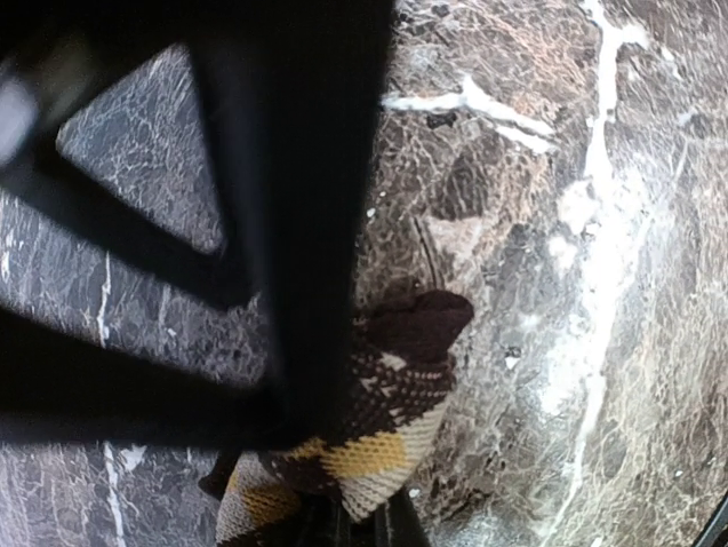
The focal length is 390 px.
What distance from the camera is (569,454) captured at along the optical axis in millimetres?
93

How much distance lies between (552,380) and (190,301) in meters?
0.112

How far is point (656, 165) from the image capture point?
0.089 m

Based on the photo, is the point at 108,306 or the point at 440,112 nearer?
the point at 440,112

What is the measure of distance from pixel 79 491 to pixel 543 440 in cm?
20.1

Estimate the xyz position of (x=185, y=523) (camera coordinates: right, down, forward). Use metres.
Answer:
(-0.068, 0.097, 0.120)

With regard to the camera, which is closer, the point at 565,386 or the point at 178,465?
the point at 565,386

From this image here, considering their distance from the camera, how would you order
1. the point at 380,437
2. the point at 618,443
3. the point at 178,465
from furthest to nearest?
1. the point at 178,465
2. the point at 618,443
3. the point at 380,437

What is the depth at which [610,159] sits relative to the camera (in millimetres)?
92

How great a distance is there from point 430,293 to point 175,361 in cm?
8.7

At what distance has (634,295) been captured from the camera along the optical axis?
3.56 inches

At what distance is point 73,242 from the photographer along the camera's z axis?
135 mm

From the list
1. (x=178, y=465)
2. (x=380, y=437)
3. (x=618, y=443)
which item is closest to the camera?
(x=380, y=437)

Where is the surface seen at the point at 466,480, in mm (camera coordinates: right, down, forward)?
(30, 59, 99)

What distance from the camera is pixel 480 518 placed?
0.320 feet

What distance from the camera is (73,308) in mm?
134

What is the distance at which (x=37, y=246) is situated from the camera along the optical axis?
14.2 centimetres

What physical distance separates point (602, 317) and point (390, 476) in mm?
69

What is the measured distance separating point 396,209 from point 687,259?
87 mm

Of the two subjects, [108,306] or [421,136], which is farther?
[108,306]

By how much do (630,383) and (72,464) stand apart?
22.6cm

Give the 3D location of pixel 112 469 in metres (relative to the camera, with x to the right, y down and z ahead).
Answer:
(-0.106, 0.083, 0.129)

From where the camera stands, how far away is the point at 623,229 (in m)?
0.091
